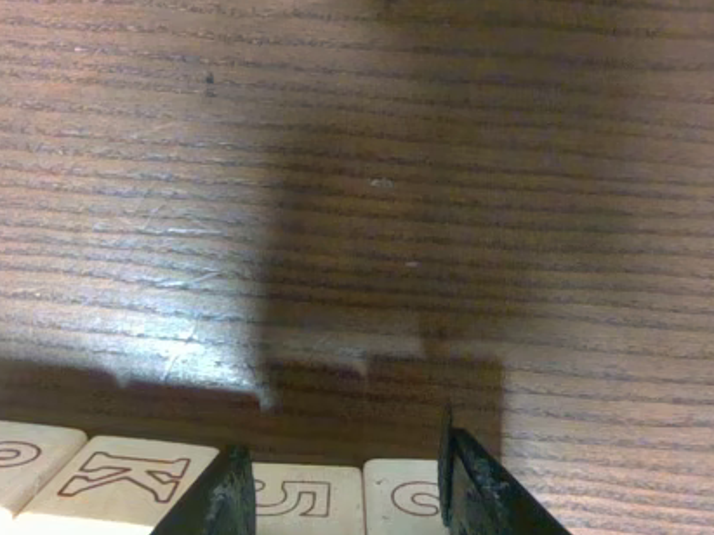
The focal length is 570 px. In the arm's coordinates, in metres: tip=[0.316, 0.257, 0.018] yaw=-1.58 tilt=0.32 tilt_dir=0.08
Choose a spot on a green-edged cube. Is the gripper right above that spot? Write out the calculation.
Green-edged cube: pixel (310, 520)
Going straight down, the gripper lands at: (336, 429)
Error right in the picture ~ -0.005 m
Error up in the picture ~ -0.009 m
Picture right, in the arm's axes = (cos(yaw), sin(yaw)) = (cos(-1.58), sin(-1.58)) = (-0.009, -1.000)
Picture up, in the arm's axes = (-sin(yaw), cos(yaw)) = (1.000, -0.009)
Move = error right * picture right + error up * picture up = -0.005 * (-0.009, -1.000) + (-0.009) * (1.000, -0.009) = (-0.009, 0.005) m
New position = tip + move = (0.316, 0.257) + (-0.009, 0.005) = (0.307, 0.262) m
Distance to move = sqrt((-0.009)**2 + 0.005**2) = 0.010 m
Lined up (within 0.02 m)? 0.010 < 0.02, so yes
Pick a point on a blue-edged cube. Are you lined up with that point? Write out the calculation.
Blue-edged cube: pixel (403, 515)
Going straight down, the gripper lands at: (336, 429)
Error right in the picture ~ 0.012 m
Error up in the picture ~ -0.008 m
Picture right, in the arm's axes = (cos(yaw), sin(yaw)) = (cos(-1.58), sin(-1.58)) = (-0.009, -1.000)
Picture up, in the arm's axes = (-sin(yaw), cos(yaw)) = (1.000, -0.009)
Move = error right * picture right + error up * picture up = 0.012 * (-0.009, -1.000) + (-0.008) * (1.000, -0.009) = (-0.008, -0.012) m
New position = tip + move = (0.316, 0.257) + (-0.008, -0.012) = (0.308, 0.245) m
Distance to move = sqrt((-0.008)**2 + (-0.012)**2) = 0.014 m
Lined up (within 0.02 m)? 0.014 < 0.02, so yes
